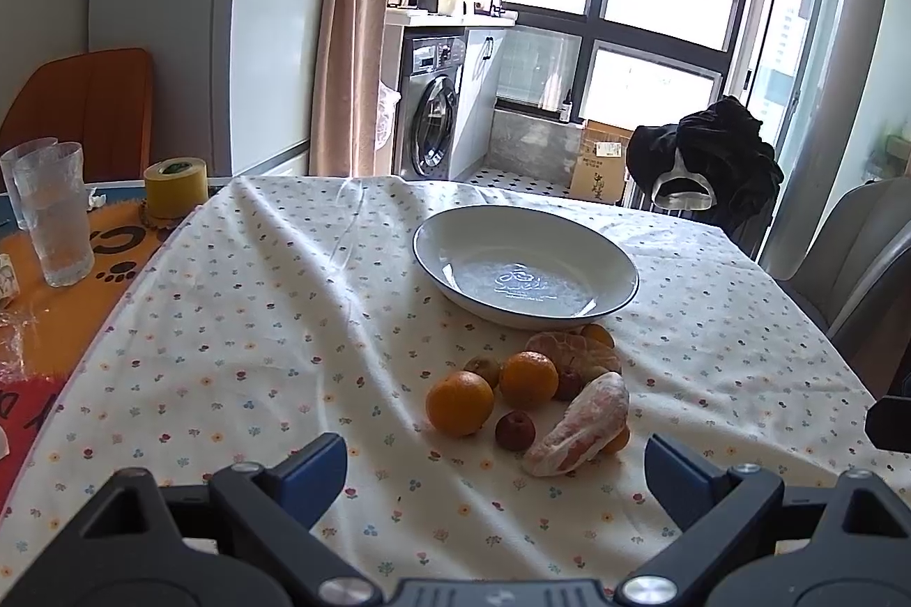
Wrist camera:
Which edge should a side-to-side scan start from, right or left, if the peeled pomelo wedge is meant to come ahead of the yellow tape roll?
right
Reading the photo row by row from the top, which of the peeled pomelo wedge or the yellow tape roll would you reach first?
the yellow tape roll
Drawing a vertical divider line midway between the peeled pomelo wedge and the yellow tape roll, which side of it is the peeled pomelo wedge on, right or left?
right
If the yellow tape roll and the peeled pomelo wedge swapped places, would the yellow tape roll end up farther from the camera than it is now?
no
